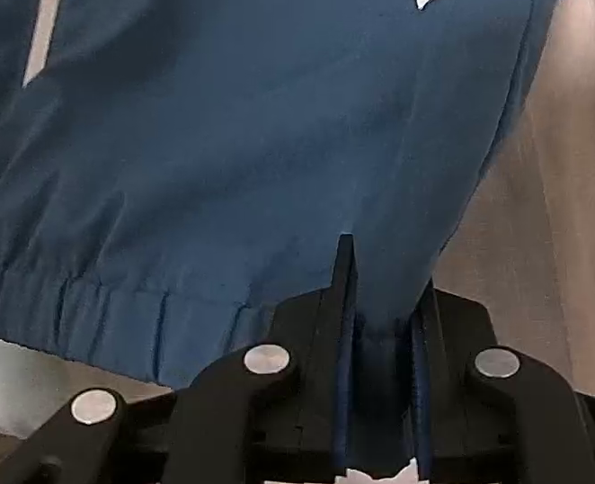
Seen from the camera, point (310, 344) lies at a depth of 9 centimetres.
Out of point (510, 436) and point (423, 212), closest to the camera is point (510, 436).
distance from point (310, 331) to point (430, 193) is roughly 4 centimetres
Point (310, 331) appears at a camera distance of 9 centimetres.
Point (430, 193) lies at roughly 11 centimetres from the camera.
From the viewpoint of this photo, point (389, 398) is 10 centimetres away.
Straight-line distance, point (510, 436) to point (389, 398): 3 centimetres.
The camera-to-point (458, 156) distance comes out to 11 centimetres.
